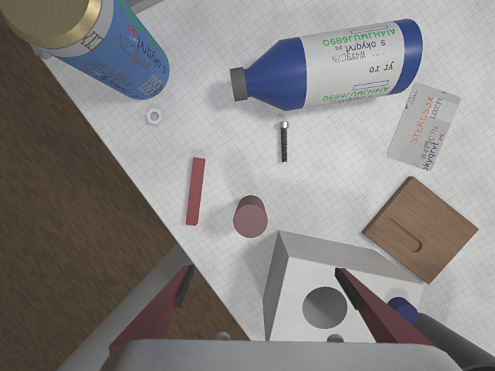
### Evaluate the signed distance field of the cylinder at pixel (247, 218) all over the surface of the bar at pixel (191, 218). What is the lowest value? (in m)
0.04 metres

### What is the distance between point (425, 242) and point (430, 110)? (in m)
0.15 metres

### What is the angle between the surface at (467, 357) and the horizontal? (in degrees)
81°

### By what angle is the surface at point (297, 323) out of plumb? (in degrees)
90°

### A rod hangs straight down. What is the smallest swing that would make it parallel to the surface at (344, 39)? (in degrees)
66°

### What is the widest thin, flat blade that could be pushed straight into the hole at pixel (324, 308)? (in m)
0.04 metres

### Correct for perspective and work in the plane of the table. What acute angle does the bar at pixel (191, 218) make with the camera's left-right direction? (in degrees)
82°

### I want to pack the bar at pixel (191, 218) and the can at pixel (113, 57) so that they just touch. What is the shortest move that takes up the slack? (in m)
0.08 metres

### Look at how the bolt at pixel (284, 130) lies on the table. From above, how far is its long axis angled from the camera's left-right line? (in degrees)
88°

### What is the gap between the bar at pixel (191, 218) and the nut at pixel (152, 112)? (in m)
0.05 metres

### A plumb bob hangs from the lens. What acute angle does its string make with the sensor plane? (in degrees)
85°

